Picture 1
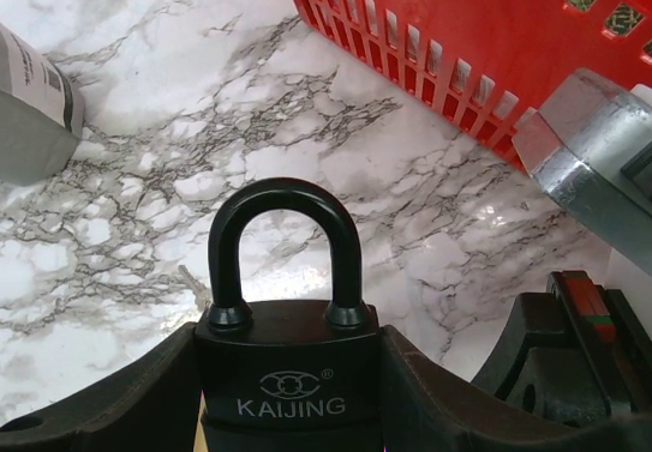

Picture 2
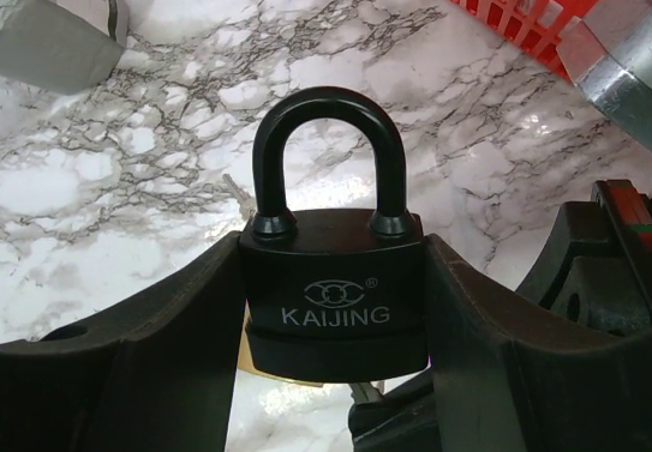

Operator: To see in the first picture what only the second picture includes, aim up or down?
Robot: down
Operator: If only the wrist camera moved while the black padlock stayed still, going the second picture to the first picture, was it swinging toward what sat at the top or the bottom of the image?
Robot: the top
